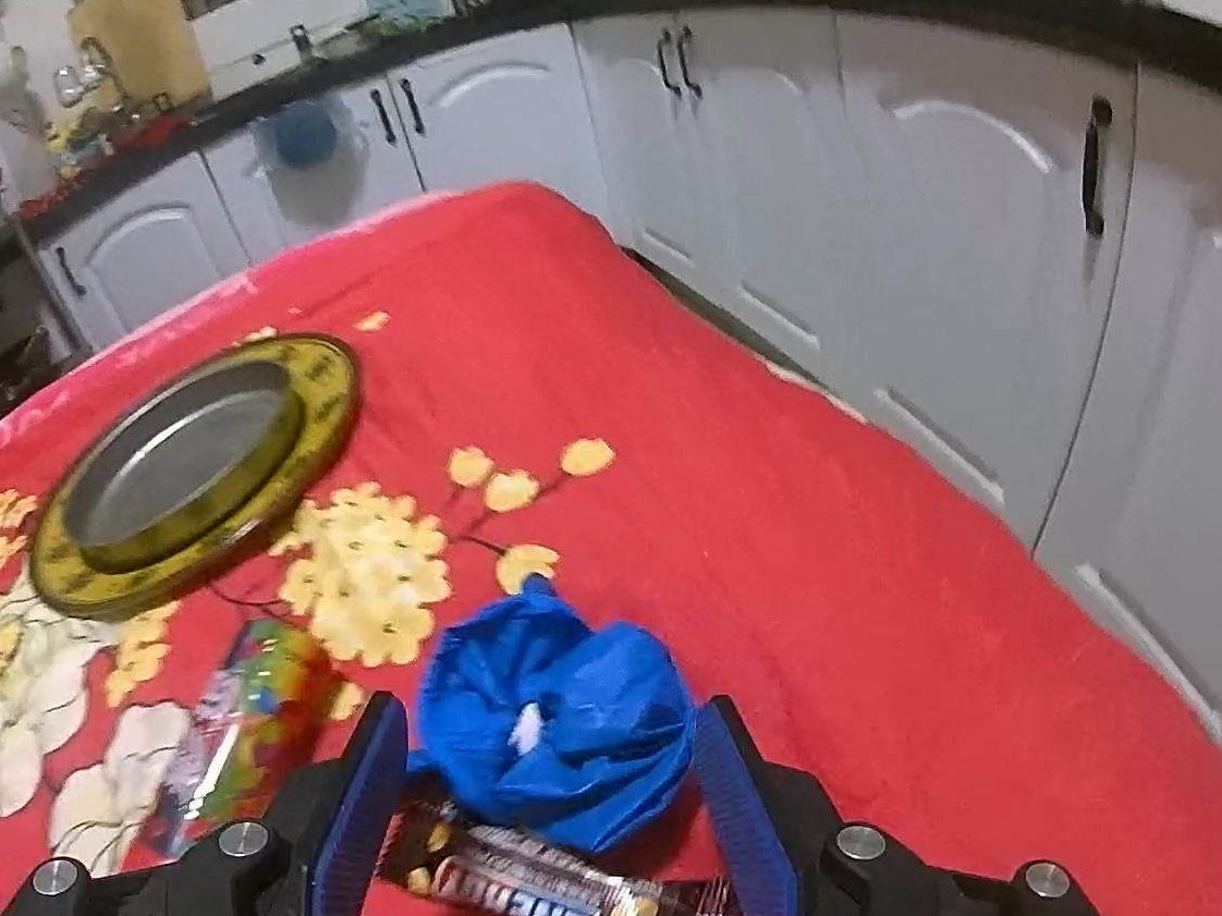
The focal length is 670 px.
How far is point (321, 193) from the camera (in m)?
1.212
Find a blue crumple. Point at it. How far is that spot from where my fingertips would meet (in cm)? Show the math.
Where the fingertips would meet: pixel (558, 730), depth ≈ 12.9 cm
Blue crumple: pixel (558, 735), depth ≈ 13.1 cm
Ahead = object depth - fingertip depth = 13.1 - 12.9 = 0.2 cm
Right of the fingertips ≈ 0.0 cm
Down from the fingertips ≈ 0.2 cm
Total distance = sqrt(ahead^2 + right^2 + down^2) = sqrt(0.2^2 + 0.0^2 + 0.2^2) = 0.3 cm
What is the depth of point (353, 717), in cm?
18.0
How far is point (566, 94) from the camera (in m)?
1.224
